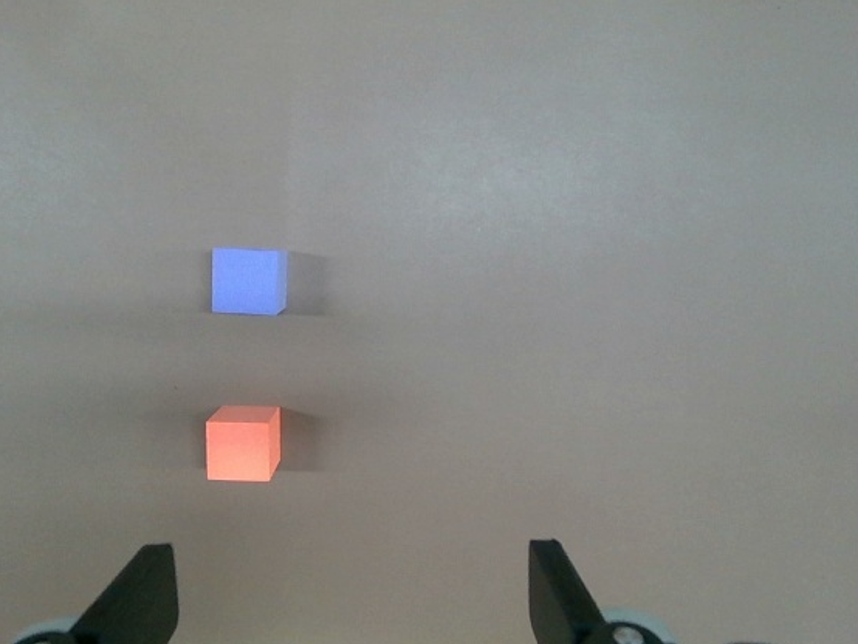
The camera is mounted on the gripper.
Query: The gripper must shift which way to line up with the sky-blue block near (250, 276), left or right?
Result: left
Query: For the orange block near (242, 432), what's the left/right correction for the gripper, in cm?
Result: 13 cm left
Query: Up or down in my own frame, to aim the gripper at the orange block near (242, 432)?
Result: down
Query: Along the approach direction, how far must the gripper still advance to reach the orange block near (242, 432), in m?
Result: 0.41 m
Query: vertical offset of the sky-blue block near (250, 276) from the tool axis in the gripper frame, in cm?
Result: 7 cm up
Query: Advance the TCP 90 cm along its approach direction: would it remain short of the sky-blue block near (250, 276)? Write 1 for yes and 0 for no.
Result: 0
